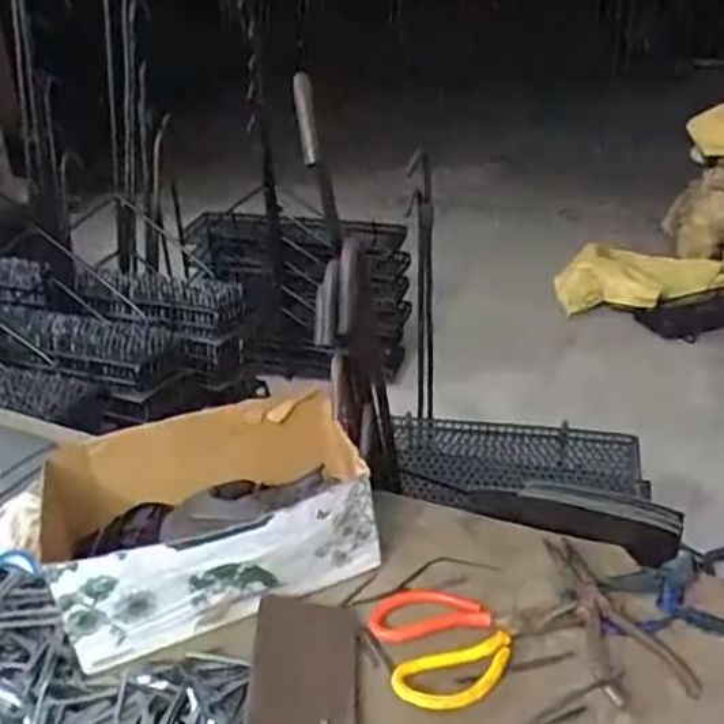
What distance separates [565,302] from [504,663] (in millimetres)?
1762

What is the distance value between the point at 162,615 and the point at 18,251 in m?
1.097

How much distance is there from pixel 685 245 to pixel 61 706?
7.272 feet

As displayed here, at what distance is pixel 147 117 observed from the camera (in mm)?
1688

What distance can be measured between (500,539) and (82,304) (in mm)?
1081

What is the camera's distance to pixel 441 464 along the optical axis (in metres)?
1.036

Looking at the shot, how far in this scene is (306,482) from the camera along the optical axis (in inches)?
32.50

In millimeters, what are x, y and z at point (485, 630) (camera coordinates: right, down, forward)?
(101, 221, 631)

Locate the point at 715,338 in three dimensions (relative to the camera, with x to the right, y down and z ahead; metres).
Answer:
(0.957, -0.065, 2.079)

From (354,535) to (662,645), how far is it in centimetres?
26.8

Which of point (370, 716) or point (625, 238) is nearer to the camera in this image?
point (370, 716)

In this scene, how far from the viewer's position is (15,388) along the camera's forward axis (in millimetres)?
1145

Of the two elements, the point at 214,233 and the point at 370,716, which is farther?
the point at 214,233

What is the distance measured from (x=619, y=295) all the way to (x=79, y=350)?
144.2cm

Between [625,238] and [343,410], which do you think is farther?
[625,238]

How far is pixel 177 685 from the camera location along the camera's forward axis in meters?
0.619

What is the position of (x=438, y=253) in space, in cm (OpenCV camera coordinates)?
(23.4, -32.9, 233.7)

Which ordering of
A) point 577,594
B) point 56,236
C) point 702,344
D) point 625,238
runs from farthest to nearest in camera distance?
1. point 625,238
2. point 702,344
3. point 56,236
4. point 577,594

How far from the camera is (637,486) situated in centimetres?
100.7

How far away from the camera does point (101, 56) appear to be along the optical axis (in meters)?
1.635

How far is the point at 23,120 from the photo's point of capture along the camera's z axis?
1.392 m

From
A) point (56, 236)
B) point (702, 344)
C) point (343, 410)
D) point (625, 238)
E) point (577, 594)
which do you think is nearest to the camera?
point (577, 594)

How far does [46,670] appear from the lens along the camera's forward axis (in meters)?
0.636
